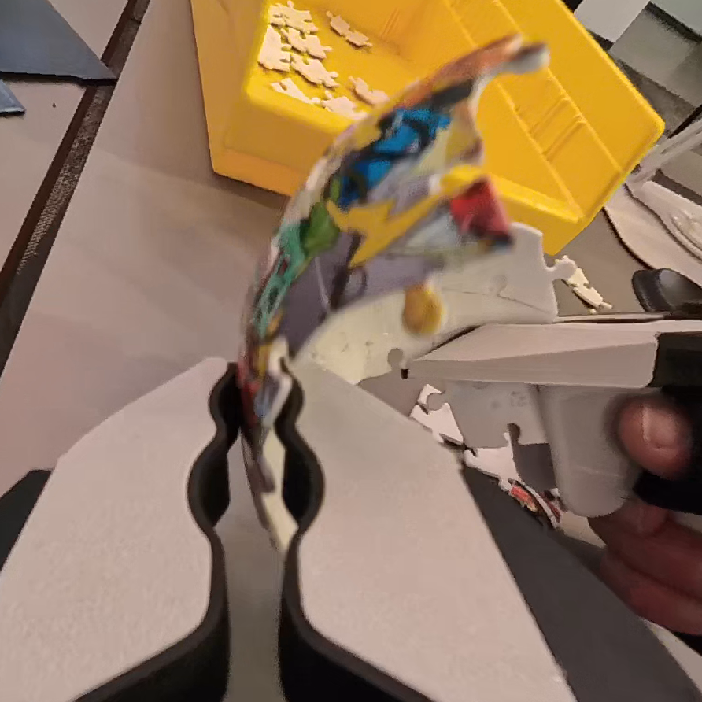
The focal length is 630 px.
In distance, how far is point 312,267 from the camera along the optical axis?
96mm

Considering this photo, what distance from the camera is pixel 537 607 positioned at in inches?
2.94

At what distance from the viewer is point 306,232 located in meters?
0.101

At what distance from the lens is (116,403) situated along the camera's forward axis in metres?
0.199

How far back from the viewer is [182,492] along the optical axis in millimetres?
85

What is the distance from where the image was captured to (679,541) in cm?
21.9

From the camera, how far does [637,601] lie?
230 mm

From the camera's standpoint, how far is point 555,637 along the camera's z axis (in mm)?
71
